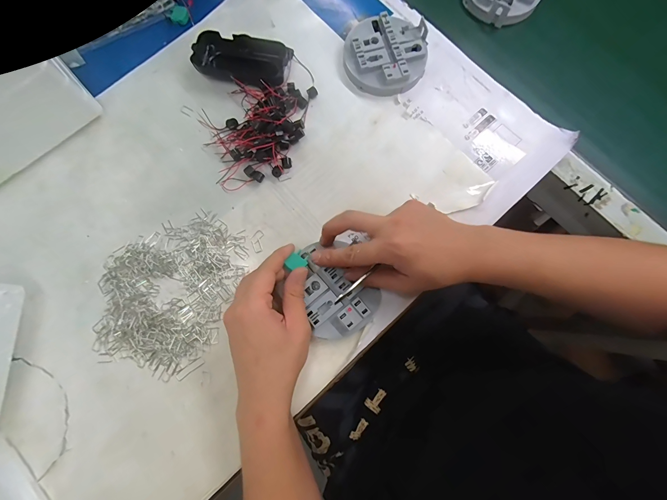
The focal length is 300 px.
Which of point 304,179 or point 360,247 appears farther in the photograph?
point 304,179

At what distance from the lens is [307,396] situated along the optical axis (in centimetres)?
30.7

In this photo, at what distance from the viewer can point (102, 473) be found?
29.7 cm

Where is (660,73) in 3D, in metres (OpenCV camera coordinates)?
(0.433, -0.233, 0.393)

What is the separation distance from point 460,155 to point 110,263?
427 mm

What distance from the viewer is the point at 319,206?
0.349m

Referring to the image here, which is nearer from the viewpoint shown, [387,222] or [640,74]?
[387,222]

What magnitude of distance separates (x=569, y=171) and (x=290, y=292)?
360 mm

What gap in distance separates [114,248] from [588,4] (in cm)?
72.6

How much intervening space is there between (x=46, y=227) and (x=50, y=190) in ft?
0.148

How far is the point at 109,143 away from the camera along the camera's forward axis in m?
0.359

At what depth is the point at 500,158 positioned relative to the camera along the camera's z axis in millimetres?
357

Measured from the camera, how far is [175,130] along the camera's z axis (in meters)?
0.364

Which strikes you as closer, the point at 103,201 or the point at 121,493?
the point at 121,493

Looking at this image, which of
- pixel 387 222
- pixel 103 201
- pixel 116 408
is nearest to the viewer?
pixel 387 222

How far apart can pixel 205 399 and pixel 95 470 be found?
12.2cm

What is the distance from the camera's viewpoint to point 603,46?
0.411 meters

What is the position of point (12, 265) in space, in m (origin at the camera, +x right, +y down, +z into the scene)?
(-0.357, 0.018, 0.332)

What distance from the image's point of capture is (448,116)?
369 millimetres

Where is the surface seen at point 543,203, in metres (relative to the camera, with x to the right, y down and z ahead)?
(0.283, -0.062, 0.401)

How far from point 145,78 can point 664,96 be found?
0.669 m

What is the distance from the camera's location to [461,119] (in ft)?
1.215

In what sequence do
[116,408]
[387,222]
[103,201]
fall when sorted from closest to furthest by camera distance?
[387,222] < [116,408] < [103,201]
